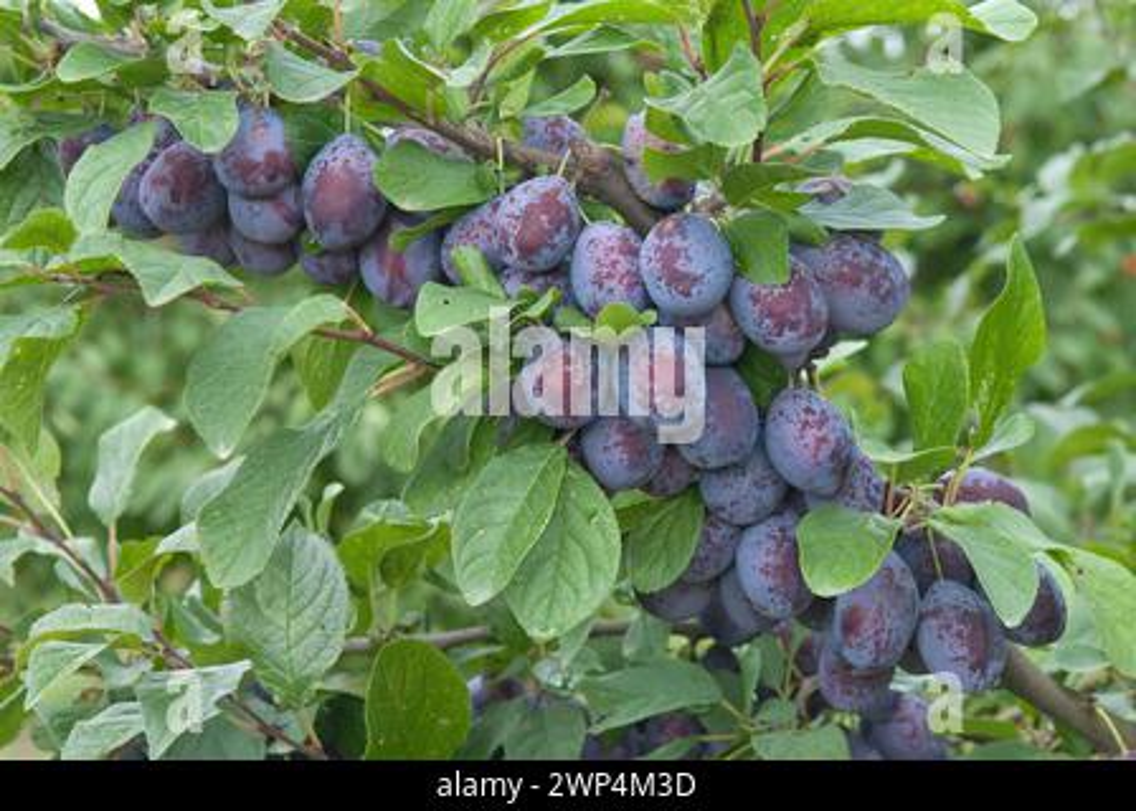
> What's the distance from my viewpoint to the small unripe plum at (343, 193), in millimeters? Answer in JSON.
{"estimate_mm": 919}
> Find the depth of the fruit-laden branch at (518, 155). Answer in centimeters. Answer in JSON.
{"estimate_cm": 93.1}
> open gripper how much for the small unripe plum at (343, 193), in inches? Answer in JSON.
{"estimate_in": 1.2}
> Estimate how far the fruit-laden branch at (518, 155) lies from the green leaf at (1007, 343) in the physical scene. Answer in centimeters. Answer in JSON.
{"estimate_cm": 19.5}
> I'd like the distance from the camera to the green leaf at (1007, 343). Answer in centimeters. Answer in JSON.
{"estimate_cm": 93.7}
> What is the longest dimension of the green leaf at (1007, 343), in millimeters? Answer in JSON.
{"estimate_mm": 78}
